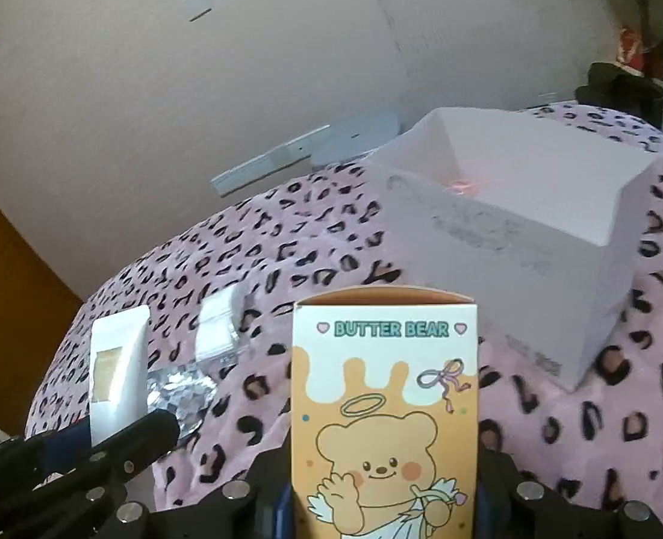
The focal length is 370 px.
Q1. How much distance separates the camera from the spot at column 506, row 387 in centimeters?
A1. 26.9

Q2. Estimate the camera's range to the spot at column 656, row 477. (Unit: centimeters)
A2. 15.8

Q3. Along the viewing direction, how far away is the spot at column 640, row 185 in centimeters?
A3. 16.4

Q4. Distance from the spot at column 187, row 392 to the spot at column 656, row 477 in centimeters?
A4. 46.8

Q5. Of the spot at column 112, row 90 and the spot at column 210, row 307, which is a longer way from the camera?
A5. spot at column 112, row 90

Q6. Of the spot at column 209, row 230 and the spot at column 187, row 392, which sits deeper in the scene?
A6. spot at column 209, row 230

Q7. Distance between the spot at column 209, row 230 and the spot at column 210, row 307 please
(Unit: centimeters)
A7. 33.1

